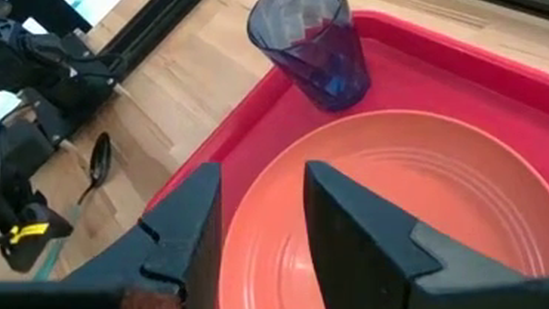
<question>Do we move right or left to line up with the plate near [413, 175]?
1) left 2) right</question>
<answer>2</answer>
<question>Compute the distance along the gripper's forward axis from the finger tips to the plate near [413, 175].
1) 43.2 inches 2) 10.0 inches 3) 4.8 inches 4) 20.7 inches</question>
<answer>2</answer>
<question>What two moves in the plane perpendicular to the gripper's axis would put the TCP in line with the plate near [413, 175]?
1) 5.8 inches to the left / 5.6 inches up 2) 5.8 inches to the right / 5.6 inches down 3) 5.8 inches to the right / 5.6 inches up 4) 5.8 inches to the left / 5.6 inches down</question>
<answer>2</answer>
